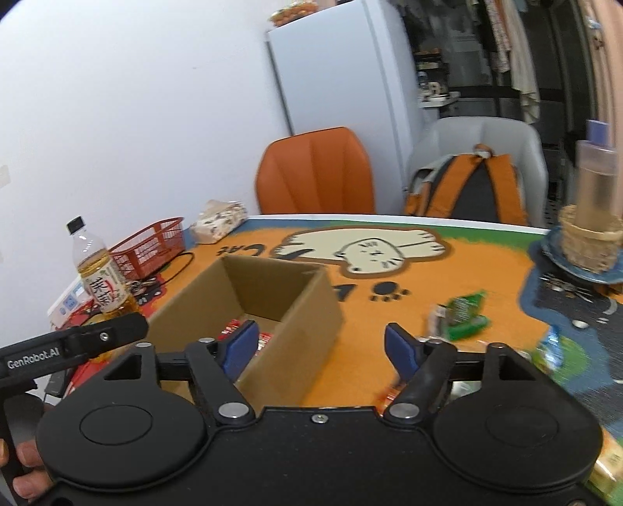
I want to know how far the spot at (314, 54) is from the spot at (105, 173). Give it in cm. roughly 91.7 centimeters
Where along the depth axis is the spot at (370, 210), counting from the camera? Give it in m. roughly 1.117 meters
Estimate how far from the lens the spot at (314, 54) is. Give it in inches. roughly 39.3 inches
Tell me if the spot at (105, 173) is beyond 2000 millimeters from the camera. nope
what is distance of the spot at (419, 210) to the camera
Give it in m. roughly 0.788 meters
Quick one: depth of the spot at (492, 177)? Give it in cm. roughly 66.3 centimeters
